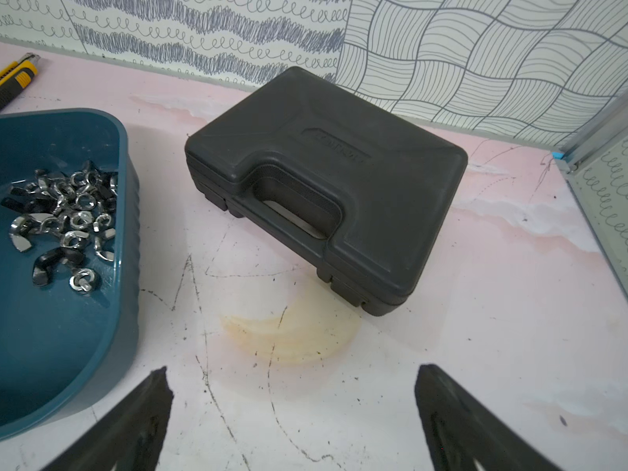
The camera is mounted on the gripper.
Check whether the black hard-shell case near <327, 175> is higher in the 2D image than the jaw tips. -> Yes.
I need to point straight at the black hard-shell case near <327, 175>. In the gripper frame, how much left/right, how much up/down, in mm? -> Right 29mm and up 24mm.
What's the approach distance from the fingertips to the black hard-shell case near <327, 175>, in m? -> 0.166m.
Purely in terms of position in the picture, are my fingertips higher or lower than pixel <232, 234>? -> Lower.
